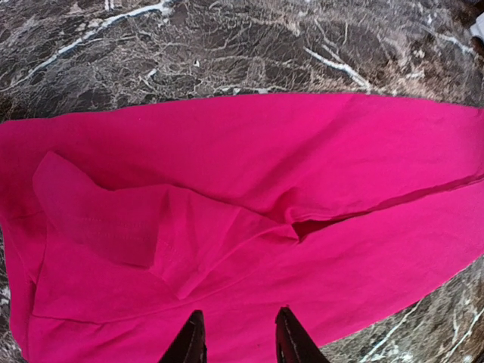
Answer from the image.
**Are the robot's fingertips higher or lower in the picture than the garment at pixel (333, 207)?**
Lower.

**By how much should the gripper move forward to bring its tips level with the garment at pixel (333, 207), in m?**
Approx. 0.113 metres.

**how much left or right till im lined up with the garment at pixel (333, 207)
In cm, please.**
7.7 centimetres right.

